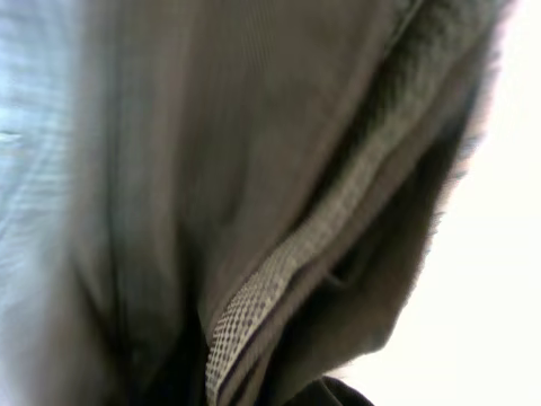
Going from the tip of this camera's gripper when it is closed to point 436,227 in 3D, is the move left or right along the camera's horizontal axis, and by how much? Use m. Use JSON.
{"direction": "right", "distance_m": 0.063}

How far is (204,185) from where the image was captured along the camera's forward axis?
119mm

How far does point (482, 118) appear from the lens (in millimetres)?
109

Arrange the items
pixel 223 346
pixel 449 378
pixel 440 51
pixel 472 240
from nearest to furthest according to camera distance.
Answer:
pixel 223 346, pixel 440 51, pixel 472 240, pixel 449 378

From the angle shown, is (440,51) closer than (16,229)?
Yes

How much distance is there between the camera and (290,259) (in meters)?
0.099

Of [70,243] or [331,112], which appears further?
[70,243]

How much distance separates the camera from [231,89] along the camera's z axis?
113 millimetres

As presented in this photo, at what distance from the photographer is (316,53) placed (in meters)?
0.107

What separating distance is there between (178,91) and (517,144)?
0.102 meters

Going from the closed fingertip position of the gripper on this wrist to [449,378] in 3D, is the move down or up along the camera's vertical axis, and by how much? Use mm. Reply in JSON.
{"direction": "down", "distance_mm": 36}

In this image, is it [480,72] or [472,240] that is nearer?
[480,72]

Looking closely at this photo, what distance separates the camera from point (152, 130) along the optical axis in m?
0.120

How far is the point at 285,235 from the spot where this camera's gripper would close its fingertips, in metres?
0.029

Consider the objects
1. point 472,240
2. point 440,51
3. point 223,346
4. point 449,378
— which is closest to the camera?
point 223,346

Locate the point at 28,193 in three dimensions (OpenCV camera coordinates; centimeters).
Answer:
(-9.6, -0.4, 13.7)

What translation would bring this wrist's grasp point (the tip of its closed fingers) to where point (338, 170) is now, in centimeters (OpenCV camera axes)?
(2.9, -4.4, 1.7)

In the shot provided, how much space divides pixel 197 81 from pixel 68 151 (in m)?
0.058

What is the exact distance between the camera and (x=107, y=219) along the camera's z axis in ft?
0.429

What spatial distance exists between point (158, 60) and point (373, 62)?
6.5 cm

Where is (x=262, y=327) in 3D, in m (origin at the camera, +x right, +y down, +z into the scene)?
(-0.002, 0.029, 0.086)

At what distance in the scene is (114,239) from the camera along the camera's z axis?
0.130 m

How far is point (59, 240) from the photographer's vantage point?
139 mm

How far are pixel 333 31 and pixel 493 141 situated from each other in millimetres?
56

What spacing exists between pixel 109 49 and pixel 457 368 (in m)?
0.173

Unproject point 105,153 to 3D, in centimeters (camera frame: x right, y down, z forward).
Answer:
(-5.9, -1.8, 12.7)

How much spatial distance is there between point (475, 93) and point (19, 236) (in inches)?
6.70
